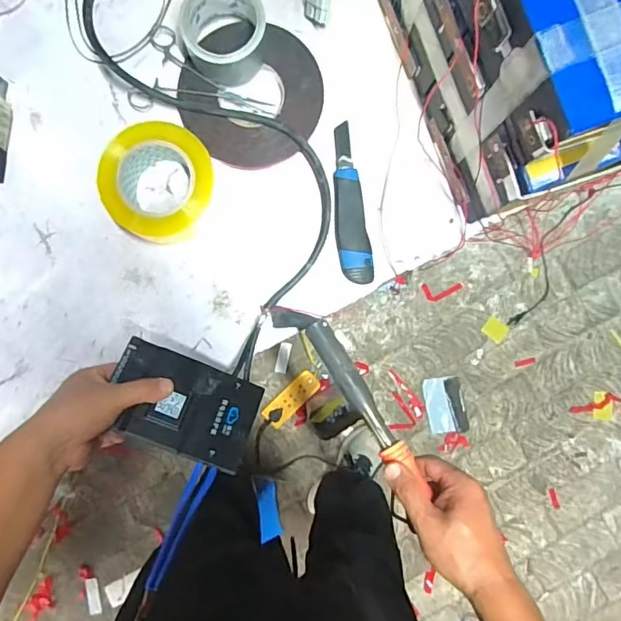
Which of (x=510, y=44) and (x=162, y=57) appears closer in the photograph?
(x=510, y=44)

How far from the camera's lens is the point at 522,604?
1.285 feet

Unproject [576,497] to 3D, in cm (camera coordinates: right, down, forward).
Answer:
(71.9, 50.9, 133.7)

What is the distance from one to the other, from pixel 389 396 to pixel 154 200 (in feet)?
3.003

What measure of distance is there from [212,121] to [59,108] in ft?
0.621

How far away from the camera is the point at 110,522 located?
1.267 metres

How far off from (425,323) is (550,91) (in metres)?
0.987

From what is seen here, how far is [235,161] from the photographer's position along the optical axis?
0.590 meters

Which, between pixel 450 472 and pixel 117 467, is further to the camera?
pixel 117 467

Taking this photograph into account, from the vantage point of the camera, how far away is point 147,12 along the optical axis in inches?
23.43

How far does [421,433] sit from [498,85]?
3.362 feet

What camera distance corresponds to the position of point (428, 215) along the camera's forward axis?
0.612 meters

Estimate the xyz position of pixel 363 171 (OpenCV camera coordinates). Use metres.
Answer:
(0.064, -0.168, 0.598)

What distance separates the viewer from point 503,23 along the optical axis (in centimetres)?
40.9

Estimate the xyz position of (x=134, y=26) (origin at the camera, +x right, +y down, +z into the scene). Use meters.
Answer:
(-0.213, -0.343, 0.591)

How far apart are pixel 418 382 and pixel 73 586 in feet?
3.485

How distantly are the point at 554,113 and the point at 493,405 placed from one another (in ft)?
3.552

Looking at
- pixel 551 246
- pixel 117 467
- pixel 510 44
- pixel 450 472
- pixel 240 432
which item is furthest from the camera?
pixel 551 246

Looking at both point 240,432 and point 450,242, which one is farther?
point 450,242

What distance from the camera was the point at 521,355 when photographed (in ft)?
4.486

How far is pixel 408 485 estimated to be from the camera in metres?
0.472

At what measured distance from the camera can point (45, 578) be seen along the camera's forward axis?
49.45 inches

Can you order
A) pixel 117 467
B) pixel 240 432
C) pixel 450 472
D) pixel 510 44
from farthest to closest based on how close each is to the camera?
pixel 117 467 → pixel 240 432 → pixel 450 472 → pixel 510 44
